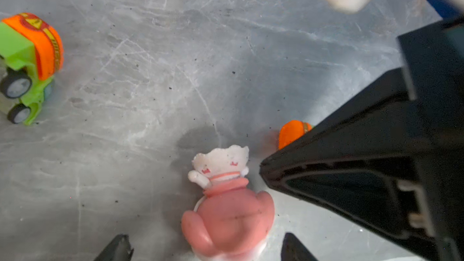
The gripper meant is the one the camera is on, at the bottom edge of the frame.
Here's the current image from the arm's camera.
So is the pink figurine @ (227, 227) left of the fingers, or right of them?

right

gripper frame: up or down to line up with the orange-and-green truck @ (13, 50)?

up

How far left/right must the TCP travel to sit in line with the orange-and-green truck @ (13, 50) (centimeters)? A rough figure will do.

left by 9

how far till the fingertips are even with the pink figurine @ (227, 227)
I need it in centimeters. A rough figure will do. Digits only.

2

